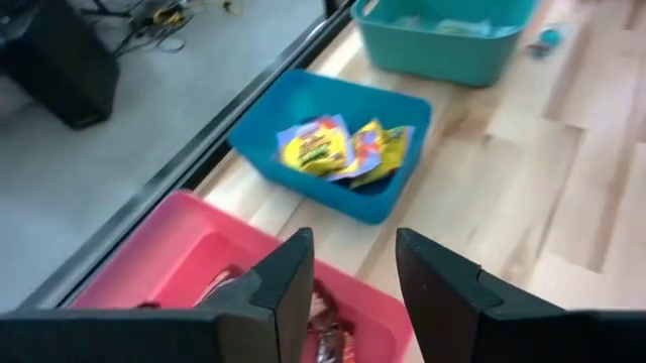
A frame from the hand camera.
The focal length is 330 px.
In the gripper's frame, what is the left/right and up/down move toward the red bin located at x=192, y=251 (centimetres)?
left: 15.6 centimetres, down: 13.4 centimetres

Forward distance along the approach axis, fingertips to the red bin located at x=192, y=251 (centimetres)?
around 21.0 centimetres

